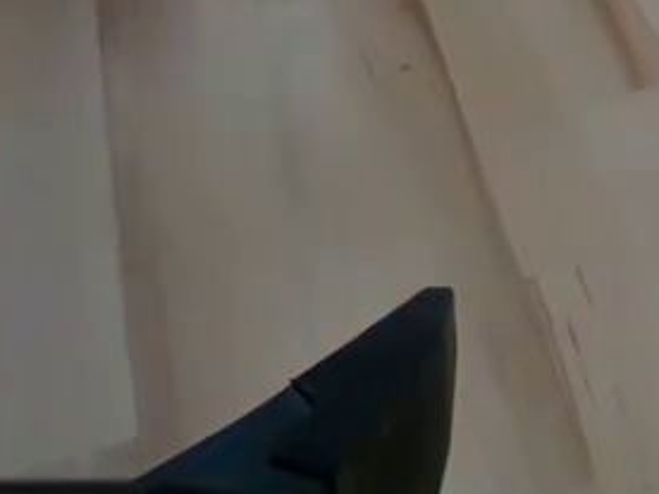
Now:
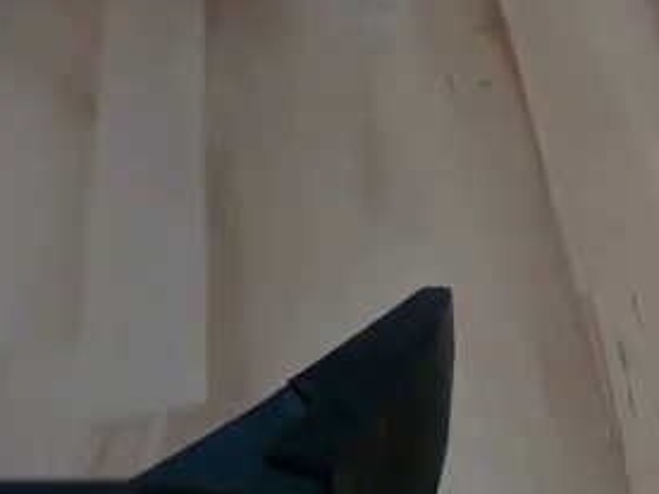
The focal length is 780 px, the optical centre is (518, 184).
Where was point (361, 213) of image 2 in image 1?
[286, 216]
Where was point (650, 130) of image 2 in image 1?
[582, 97]
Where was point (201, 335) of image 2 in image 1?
[124, 365]
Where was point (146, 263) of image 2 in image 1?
[58, 295]
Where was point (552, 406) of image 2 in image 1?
[505, 397]
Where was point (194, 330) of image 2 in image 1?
[116, 361]
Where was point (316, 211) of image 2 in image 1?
[237, 219]
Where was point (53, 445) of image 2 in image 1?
out of view
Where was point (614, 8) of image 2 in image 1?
out of view
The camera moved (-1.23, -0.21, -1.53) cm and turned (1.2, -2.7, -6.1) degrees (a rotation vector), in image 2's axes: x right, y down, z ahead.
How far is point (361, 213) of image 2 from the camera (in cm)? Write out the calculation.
Same point in image 1: (286, 216)
Lens distortion: small
Corrected for the turn = (286, 216) rotated by (-1.2, 2.7, 6.1) degrees = (322, 209)
Disparity in x = 322 - 361 = -39 px
Pixels from centre = 322 - 518 = -196 px
Depth = (focal length * move right - pixels from centre * move ahead) / disparity = (780 * (-1.23) - (-196) * (-1.53)) / (-39) = (-959.4 - 299.88) / (-39) = -1259.28 / (-39) = 32.3 cm
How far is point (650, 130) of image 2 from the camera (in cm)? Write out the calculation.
Same point in image 1: (582, 97)
Lens distortion: small
Corrected for the turn = (582, 97) rotated by (-1.2, 2.7, 6.1) degrees = (627, 122)
Disparity in x = 627 - 650 = -23 px
Pixels from centre = 627 - 518 = 109 px
Depth = (focal length * move right - pixels from centre * move ahead) / disparity = (780 * (-1.23) - 109 * (-1.53)) / (-23) = (-959.4 - (-166.77)) / (-23) = -792.63 / (-23) = 34.5 cm
